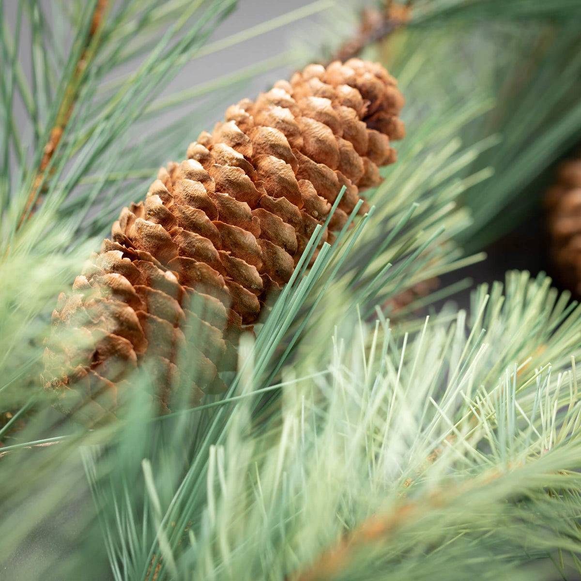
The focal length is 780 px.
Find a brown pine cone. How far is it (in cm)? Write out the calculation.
Position in the image: (220, 236)
Edges: (57, 407), (383, 70)
Span in pixels = sqrt((383 - 57)**2 + (407 - 70)**2) = 469 px
Actual span ~ 11.0 cm
Depth = focal length * actual span / span in pixels = 780 * 11.0 / 469 = 18.3 cm
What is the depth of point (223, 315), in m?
0.179
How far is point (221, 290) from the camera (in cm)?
18.0
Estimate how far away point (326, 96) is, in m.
0.206
